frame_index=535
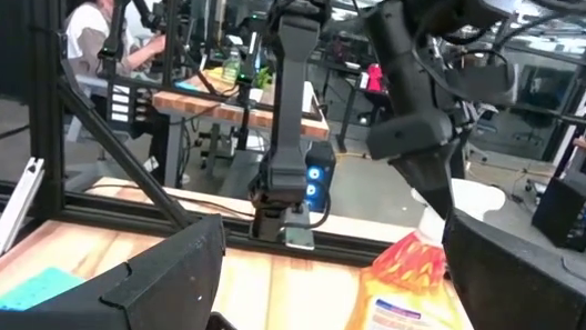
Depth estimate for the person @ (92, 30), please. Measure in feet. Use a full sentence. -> From the viewpoint of this photo, the person @ (92, 30) is 5.8 feet away.
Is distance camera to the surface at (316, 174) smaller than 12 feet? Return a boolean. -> true
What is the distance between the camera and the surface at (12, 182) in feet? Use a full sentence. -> From the viewpoint of this photo, the surface at (12, 182) is 2.1 feet away.
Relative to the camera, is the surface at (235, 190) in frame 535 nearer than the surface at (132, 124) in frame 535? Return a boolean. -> false
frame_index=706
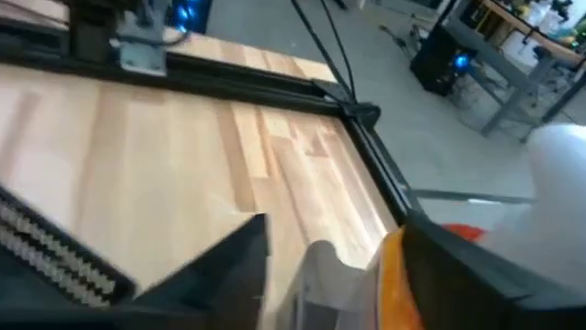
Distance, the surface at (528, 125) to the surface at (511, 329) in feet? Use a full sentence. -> The distance of the surface at (528, 125) from the surface at (511, 329) is about 12.1 feet.
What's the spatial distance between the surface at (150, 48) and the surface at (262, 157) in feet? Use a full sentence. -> The surface at (150, 48) and the surface at (262, 157) are 0.7 feet apart.
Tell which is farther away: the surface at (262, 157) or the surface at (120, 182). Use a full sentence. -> Depth comparison of the surface at (262, 157) and the surface at (120, 182): the farther is the surface at (262, 157).
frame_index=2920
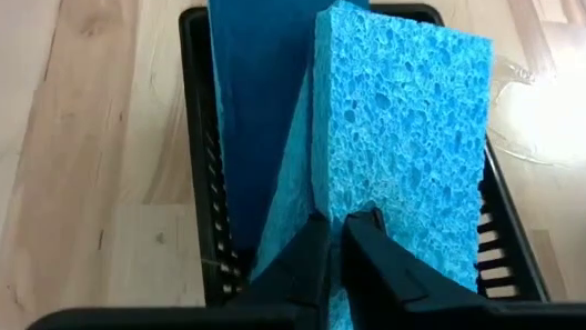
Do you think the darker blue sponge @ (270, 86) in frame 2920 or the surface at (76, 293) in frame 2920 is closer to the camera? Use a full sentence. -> Comparing how far the darker blue sponge @ (270, 86) in frame 2920 and the surface at (76, 293) in frame 2920 are from the camera, the nearer is the darker blue sponge @ (270, 86) in frame 2920.
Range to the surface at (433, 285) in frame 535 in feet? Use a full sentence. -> The distance between the lens and the surface at (433, 285) in frame 535 is 1.1 feet.
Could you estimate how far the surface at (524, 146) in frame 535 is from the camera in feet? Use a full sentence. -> The distance from the camera to the surface at (524, 146) in frame 535 is 15.4 feet.
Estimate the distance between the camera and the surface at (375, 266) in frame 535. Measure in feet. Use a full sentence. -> Looking through the camera, the surface at (375, 266) in frame 535 is about 1.2 feet away.
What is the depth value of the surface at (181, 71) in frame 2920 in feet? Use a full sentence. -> From the lens, the surface at (181, 71) in frame 2920 is about 0.6 feet away.
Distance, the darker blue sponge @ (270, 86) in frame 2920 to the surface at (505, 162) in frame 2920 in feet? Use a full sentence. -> Measured point to point, the darker blue sponge @ (270, 86) in frame 2920 and the surface at (505, 162) in frame 2920 are 0.5 feet apart.
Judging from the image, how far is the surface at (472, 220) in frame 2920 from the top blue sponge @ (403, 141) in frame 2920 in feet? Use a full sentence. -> distance from the surface at (472, 220) in frame 2920 to the top blue sponge @ (403, 141) in frame 2920 is roughly 0.1 feet
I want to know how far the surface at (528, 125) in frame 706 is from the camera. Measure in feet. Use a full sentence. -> The distance from the camera to the surface at (528, 125) in frame 706 is 10.2 feet.
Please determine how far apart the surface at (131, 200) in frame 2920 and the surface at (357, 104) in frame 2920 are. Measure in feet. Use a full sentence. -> The surface at (131, 200) in frame 2920 and the surface at (357, 104) in frame 2920 are 0.4 feet apart.
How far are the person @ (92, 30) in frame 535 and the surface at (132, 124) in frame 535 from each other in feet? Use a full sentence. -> Between the person @ (92, 30) in frame 535 and the surface at (132, 124) in frame 535, the distance is 1.8 feet.
